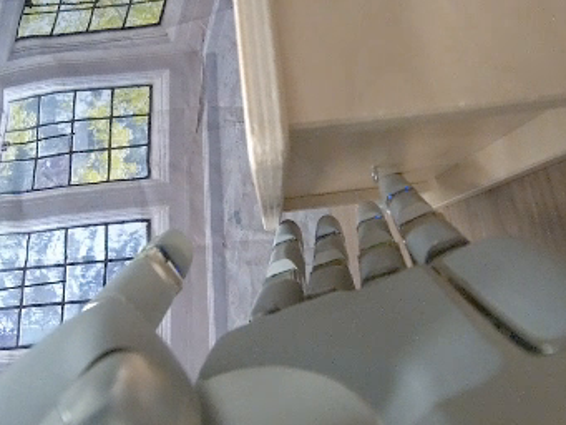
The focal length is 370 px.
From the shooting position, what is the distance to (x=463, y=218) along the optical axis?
209mm

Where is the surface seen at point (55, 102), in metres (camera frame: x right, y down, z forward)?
(-0.412, -0.184, 0.649)

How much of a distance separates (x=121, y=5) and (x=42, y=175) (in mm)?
336

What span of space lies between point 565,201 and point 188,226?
52.6 cm

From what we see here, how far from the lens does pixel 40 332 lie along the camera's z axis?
1.843ft

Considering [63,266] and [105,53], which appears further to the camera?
[105,53]

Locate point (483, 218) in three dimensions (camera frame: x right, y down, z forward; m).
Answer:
(0.101, 0.002, 0.190)

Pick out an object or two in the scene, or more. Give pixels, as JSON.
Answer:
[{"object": "box wall", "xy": [445, 43]}]

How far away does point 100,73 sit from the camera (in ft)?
2.165

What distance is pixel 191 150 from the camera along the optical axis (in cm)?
62.6

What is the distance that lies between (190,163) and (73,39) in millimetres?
336

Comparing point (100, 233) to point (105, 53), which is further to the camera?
point (105, 53)

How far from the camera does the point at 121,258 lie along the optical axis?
583 millimetres

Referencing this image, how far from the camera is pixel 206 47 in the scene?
671mm

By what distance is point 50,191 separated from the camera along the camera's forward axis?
61.1 cm

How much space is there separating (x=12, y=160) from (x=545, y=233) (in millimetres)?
757

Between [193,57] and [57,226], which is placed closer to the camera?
[57,226]

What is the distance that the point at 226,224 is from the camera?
23.71 inches
